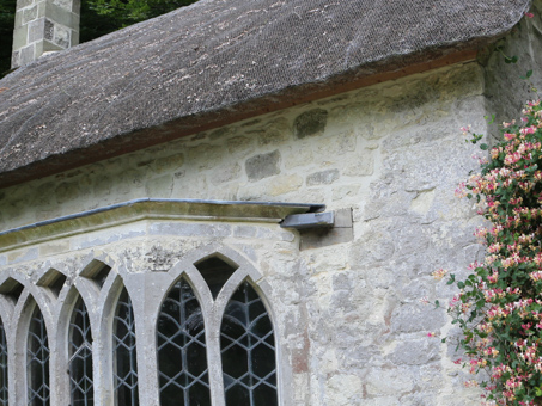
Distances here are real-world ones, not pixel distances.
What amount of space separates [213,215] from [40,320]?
1689 millimetres

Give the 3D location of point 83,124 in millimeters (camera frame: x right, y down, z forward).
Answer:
(-1430, -589, 6623)

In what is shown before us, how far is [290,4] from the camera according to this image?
705 cm

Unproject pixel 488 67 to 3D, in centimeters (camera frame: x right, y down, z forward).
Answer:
(138, -86, 538)

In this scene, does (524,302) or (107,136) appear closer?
(524,302)

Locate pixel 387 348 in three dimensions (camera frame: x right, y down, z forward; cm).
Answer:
(73, 91, 522)

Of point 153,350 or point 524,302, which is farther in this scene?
point 153,350

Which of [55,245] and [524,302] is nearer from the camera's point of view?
[524,302]

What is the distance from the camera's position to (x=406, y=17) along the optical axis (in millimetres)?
5357

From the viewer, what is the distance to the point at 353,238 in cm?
554

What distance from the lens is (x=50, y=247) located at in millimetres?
6068

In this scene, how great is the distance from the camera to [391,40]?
5.20 meters

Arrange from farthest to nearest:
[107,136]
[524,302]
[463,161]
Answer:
1. [107,136]
2. [463,161]
3. [524,302]

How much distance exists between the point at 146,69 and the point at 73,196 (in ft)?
3.96

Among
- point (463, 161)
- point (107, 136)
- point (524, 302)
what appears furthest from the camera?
point (107, 136)

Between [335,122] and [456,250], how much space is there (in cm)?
127

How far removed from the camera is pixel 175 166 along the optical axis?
6.50 m

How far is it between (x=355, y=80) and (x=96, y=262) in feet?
6.92

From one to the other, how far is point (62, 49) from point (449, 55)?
7121mm

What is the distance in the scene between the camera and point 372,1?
5.91m

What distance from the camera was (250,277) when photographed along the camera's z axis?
5.61 metres

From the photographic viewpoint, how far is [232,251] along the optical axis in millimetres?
5629

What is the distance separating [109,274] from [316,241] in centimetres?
140
